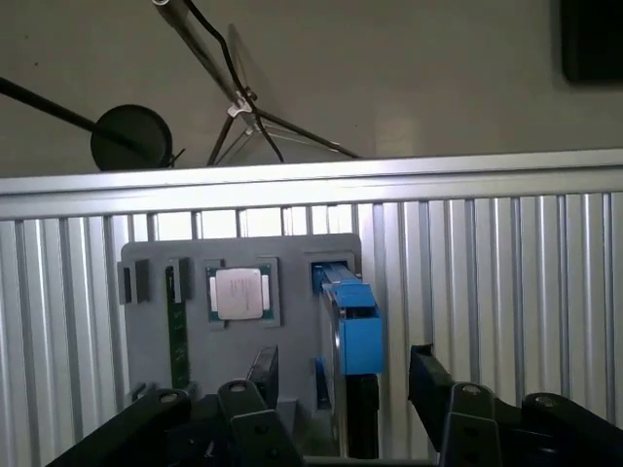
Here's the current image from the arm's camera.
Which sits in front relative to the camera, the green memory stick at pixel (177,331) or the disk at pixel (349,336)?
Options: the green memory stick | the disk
the disk
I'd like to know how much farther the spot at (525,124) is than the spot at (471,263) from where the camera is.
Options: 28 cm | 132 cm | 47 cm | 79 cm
79 cm
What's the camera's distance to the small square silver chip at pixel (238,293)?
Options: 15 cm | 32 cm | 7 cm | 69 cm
32 cm
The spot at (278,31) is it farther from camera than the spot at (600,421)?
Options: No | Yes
Yes
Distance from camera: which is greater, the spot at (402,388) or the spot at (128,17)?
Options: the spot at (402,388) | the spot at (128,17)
the spot at (128,17)
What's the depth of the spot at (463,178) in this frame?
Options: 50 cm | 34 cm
34 cm
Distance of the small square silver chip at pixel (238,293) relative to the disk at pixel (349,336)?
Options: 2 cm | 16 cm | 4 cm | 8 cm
16 cm
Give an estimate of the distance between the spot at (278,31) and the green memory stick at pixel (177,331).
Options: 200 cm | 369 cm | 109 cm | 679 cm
109 cm
